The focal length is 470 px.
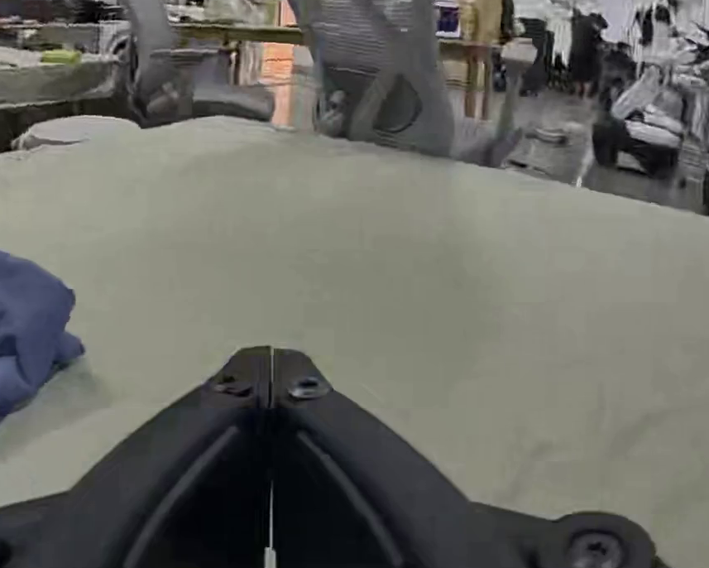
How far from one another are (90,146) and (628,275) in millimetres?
945

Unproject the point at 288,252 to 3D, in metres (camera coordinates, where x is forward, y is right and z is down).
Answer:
(0.528, -0.074, -0.035)

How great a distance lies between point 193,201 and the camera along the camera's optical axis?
2.040 ft

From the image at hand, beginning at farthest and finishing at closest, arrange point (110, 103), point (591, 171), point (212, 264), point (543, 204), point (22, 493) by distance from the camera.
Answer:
point (591, 171)
point (110, 103)
point (543, 204)
point (212, 264)
point (22, 493)

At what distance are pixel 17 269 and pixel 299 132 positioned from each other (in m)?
0.88

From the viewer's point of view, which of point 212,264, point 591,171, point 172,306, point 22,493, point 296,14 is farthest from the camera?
point 591,171

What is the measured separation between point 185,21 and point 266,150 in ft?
5.48

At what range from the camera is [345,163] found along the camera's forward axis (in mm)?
885

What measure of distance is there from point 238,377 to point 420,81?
982mm

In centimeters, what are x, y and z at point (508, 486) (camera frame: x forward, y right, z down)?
(27.6, 9.6, 12.9)

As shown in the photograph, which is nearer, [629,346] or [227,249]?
[629,346]

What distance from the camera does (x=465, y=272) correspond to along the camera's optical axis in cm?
52.6

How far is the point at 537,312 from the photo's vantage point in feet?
1.51

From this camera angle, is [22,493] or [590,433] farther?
[590,433]

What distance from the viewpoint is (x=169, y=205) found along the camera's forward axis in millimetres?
600

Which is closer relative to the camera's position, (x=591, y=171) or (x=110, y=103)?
(x=110, y=103)

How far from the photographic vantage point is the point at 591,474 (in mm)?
283

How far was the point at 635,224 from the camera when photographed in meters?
0.71

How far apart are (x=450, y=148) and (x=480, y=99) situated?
2.782 feet

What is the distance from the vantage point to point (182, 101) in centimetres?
142.6

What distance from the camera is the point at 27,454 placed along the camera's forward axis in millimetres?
233

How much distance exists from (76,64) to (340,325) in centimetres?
170.8

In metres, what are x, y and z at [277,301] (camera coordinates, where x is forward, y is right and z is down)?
(0.435, -0.070, 0.017)
